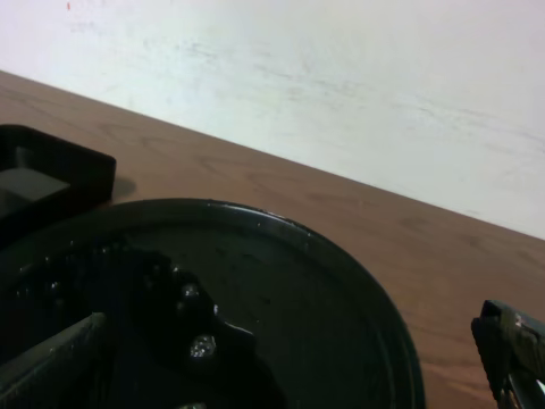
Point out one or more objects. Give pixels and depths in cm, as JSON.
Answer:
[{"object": "smaller rectangular black tray", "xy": [27, 153], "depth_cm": 48.3}]

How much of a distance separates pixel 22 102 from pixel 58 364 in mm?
755

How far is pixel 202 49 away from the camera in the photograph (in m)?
0.609

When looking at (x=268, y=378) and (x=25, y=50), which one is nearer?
(x=268, y=378)

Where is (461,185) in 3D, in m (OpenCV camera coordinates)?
(0.298, -0.029, 0.567)

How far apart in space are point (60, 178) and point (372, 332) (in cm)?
41.1

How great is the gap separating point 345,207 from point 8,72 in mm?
790

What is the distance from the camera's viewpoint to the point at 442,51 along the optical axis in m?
0.498

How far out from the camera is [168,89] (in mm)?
666

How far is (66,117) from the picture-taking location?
0.649 metres

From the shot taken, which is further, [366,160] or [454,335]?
[366,160]

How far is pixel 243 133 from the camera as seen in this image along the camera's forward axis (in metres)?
0.648

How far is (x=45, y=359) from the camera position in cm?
7.3

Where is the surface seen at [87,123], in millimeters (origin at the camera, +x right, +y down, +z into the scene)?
(-316, -139, 639)

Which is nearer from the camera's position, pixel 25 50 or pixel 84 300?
pixel 84 300

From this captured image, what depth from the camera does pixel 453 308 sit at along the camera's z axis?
1.248ft

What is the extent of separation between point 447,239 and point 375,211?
4.18 inches

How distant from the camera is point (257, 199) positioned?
50.9 centimetres
